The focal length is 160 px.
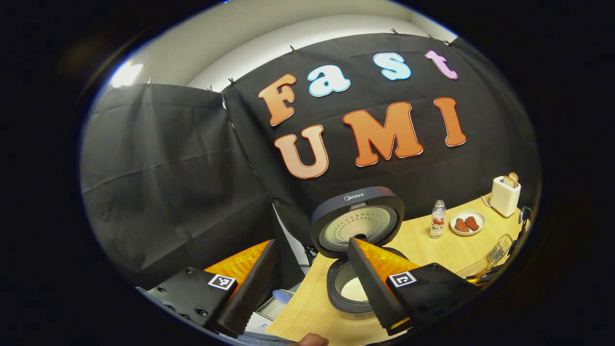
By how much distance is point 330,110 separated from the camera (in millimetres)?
746

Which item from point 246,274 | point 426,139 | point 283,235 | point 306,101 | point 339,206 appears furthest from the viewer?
point 283,235

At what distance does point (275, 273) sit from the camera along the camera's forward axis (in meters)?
0.995

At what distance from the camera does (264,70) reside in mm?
858

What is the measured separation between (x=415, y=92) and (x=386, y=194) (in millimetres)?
701

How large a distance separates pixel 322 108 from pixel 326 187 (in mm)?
506

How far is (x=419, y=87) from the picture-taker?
510 mm

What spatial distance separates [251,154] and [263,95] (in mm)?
491

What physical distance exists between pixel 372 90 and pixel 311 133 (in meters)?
0.431

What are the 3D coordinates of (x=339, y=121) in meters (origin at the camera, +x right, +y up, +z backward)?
(0.162, 0.315, -0.739)

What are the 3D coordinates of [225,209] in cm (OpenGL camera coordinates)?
(-45.0, -21.1, -72.6)

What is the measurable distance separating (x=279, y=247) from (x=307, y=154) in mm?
853

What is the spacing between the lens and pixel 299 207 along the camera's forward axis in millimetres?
1116

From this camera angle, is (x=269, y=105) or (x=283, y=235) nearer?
(x=269, y=105)

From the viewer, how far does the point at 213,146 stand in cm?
80.9

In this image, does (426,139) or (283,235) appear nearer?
(426,139)

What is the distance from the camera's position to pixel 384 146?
2.194 feet

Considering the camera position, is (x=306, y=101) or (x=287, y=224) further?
(x=287, y=224)

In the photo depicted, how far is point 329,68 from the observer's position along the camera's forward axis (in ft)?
2.210

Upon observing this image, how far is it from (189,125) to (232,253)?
0.862 metres

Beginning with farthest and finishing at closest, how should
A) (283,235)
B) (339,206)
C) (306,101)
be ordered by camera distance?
(283,235)
(306,101)
(339,206)

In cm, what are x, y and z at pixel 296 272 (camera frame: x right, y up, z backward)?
(-11.9, -106.0, -119.4)

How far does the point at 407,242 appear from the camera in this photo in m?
0.498
